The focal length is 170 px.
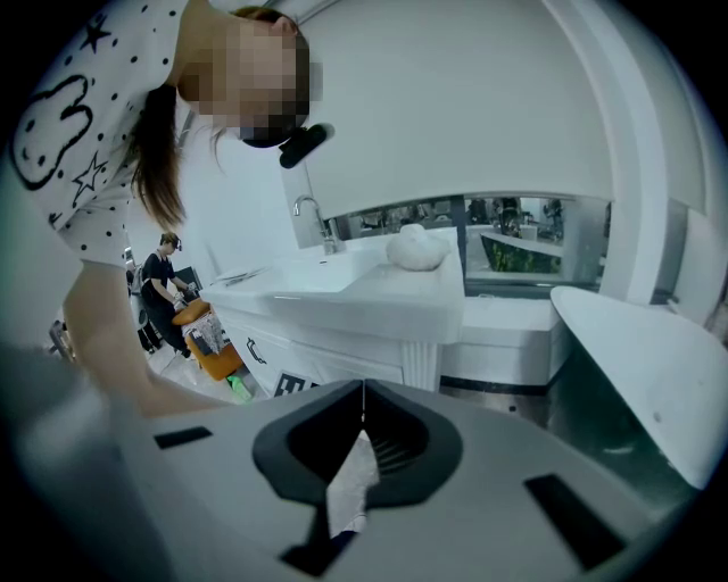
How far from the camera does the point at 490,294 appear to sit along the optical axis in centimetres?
79.5

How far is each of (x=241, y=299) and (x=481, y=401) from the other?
1067 mm

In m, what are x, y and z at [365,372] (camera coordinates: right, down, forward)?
(0.001, 0.154, 0.313)

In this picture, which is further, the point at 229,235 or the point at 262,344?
the point at 229,235

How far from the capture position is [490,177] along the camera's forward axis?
20.10 inches

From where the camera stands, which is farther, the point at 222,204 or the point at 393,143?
the point at 222,204

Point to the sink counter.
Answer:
[375,290]

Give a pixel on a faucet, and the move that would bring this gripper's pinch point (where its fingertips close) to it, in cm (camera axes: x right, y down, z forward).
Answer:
[330, 243], offset (-13.8, -25.6, 59.3)

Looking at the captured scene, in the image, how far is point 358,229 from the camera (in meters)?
1.362

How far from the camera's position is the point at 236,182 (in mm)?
913

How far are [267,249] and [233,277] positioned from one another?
1.284 ft

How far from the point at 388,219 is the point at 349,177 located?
500mm

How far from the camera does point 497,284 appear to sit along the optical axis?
0.820 meters

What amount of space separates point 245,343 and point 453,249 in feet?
2.718

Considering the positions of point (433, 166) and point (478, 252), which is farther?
point (478, 252)

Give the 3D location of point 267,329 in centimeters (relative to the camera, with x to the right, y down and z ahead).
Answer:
(-27.2, 10.4, 44.0)

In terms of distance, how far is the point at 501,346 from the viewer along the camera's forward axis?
1.992 feet

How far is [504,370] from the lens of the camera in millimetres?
638

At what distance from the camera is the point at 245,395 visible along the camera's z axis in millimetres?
878
